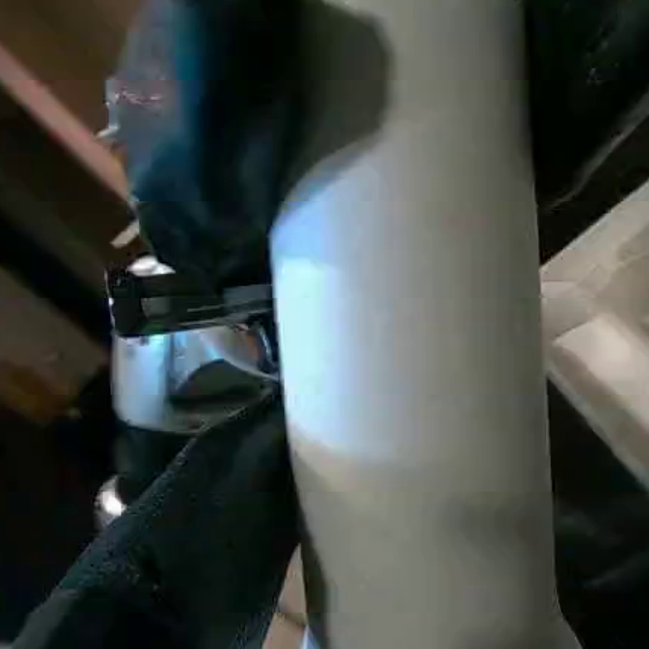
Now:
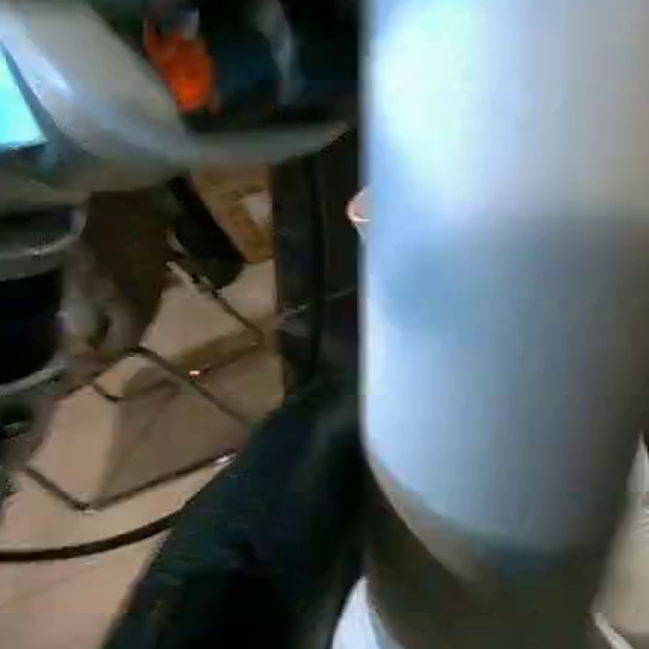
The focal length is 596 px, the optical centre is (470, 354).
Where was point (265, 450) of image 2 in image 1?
on the gripper
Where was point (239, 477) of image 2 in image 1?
on the gripper
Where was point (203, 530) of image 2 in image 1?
on the gripper
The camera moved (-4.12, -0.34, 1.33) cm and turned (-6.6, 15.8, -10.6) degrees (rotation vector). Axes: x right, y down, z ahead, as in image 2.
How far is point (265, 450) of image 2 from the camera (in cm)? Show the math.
Same point in image 1: it moves with the camera, so can't triangulate
Estimated depth ≈ 7.4 cm
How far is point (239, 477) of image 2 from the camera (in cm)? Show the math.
Same point in image 1: it moves with the camera, so can't triangulate
Estimated depth ≈ 7.0 cm
